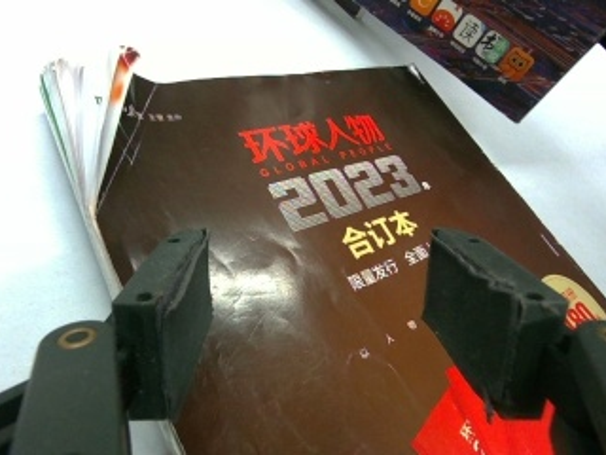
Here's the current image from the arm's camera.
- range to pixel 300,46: 0.24 m
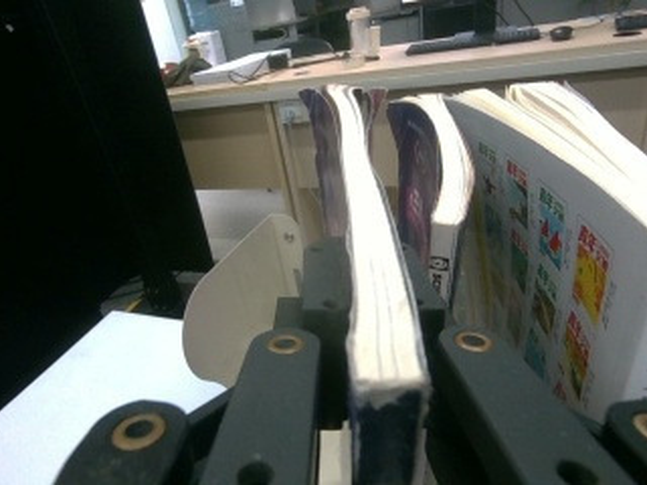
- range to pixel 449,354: 0.07 m
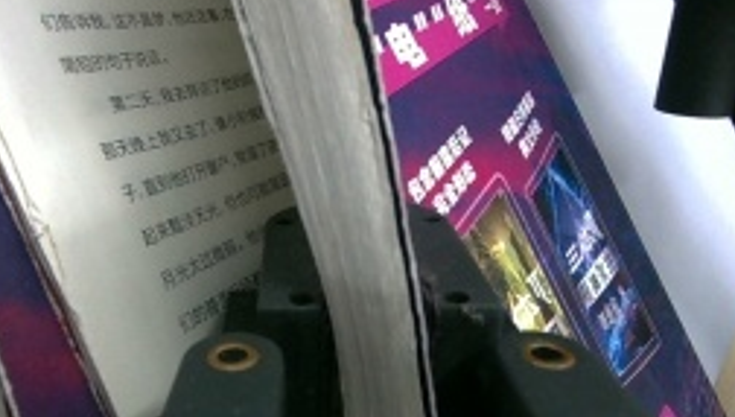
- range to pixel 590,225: 0.22 m
